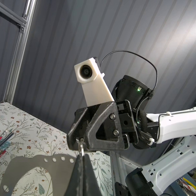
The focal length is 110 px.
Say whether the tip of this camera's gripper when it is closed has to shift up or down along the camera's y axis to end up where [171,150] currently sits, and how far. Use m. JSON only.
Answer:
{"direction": "down", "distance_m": 0.110}

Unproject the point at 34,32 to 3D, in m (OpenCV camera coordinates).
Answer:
(-0.370, -0.359, 0.594)

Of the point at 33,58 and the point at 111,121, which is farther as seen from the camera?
the point at 33,58

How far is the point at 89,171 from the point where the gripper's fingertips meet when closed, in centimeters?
2.3

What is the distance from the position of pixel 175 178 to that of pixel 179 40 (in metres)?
0.562

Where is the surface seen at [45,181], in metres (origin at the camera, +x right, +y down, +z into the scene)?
(-0.179, 0.263, 0.349)

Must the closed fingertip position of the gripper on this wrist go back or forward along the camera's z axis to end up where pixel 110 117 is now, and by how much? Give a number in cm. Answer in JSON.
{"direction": "forward", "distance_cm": 7.2}

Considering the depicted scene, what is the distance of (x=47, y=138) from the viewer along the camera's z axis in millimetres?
520

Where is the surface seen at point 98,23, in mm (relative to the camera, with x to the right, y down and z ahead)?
(-4, -366, 582)

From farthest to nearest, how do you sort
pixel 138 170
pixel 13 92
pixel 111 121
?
pixel 13 92, pixel 138 170, pixel 111 121

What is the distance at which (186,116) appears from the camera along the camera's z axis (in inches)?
12.44

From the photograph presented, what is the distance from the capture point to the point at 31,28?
1.940ft

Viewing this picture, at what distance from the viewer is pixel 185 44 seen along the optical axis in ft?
1.965

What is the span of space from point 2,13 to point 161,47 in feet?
2.501

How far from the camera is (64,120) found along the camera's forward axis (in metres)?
0.681

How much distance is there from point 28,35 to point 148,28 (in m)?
0.656

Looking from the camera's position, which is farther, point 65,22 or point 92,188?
point 65,22

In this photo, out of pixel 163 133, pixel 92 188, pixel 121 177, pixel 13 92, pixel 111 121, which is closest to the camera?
pixel 92 188

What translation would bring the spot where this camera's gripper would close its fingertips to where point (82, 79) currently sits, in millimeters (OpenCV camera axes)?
(-14, -80, 94)

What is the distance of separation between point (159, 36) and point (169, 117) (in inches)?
17.87

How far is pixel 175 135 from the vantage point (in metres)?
0.304

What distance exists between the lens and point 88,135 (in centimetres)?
11.2

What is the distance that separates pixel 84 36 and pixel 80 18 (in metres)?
0.086

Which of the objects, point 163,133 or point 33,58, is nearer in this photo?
point 163,133

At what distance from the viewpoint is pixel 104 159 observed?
60.4cm

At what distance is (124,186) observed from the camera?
49.2 cm

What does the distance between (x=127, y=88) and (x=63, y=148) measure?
437 millimetres
